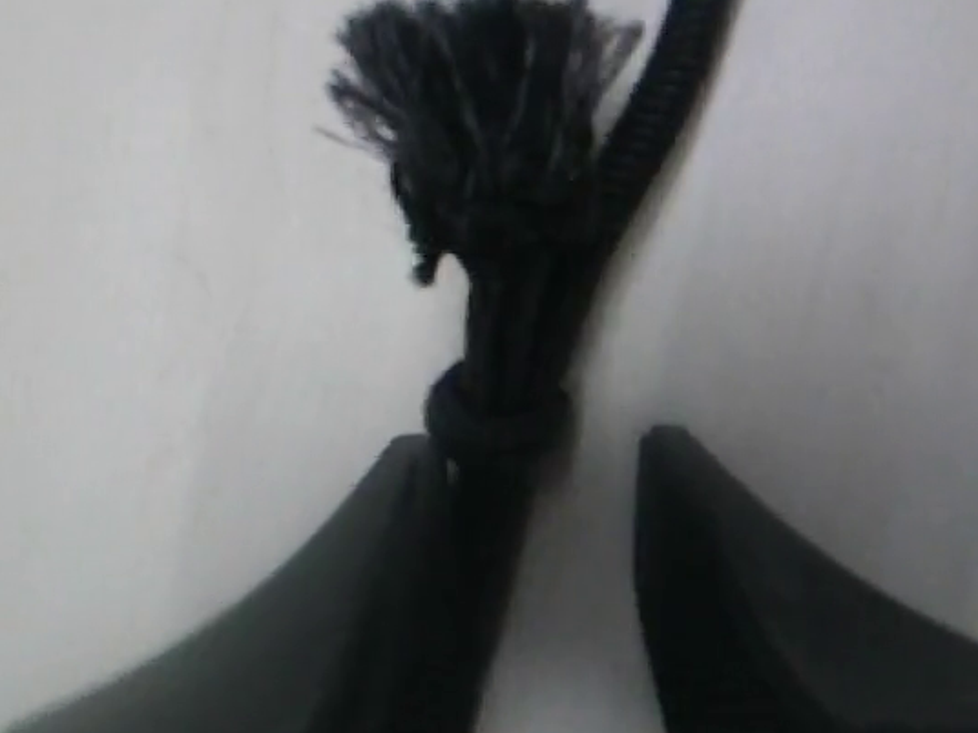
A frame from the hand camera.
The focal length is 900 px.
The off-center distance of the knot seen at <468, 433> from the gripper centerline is 1.2 centimeters to the left.
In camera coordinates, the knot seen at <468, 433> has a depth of 13.2 centimeters.
